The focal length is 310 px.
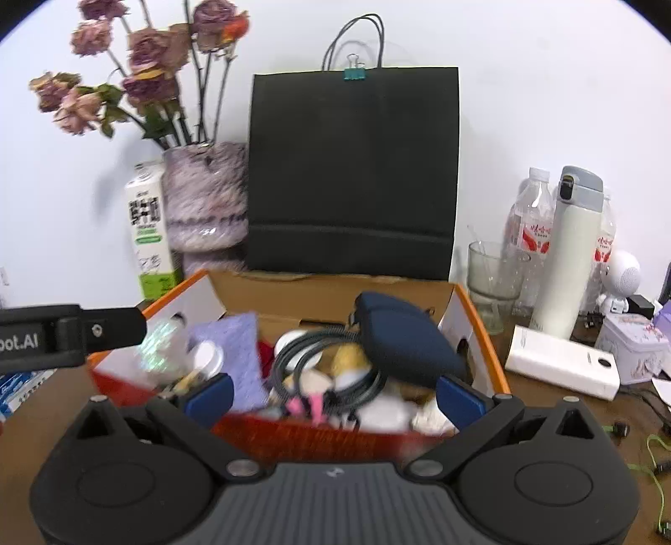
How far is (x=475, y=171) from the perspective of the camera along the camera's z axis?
402mm

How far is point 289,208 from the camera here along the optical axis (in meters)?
0.37

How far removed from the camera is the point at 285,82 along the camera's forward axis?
0.31 metres

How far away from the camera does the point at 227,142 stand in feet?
1.15

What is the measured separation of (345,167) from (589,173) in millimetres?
291

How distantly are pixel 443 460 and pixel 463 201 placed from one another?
445mm

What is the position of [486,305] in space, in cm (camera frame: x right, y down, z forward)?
(19.3, 0.4, 36.8)

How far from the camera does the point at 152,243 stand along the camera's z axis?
0.43 metres

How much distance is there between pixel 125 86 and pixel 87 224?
1.637 ft

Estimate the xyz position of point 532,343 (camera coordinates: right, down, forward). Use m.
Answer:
(0.227, 0.047, 0.308)

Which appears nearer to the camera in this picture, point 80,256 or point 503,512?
point 503,512

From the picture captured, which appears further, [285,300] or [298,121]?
[285,300]

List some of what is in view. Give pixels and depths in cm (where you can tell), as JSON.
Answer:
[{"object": "navy case", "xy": [402, 339], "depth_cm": 19.8}, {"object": "iridescent bottle", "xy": [161, 346], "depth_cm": 24.1}, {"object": "lilac cloth", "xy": [243, 356], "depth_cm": 27.8}, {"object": "open cardboard box", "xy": [335, 289], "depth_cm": 38.0}, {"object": "coiled grey cable", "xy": [310, 360]}]

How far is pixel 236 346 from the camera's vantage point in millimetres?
291

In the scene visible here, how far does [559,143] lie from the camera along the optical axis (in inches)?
13.64

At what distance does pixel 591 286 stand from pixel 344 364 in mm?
458

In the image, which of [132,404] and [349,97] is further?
[349,97]

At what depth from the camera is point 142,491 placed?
0.04 metres
